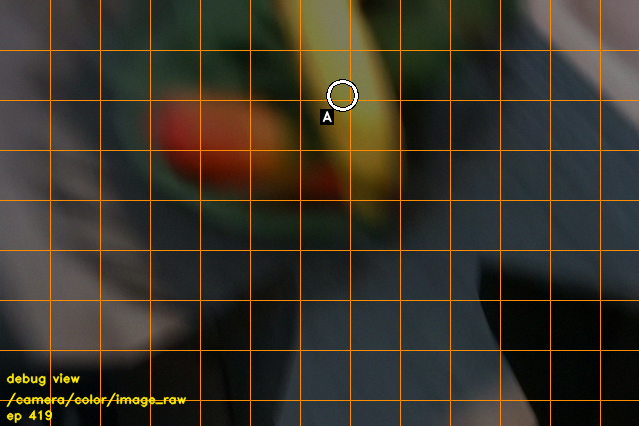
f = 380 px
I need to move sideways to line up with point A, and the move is 0.018 m to the left.
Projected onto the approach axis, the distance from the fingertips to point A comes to 0.129 m.
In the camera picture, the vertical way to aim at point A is up.
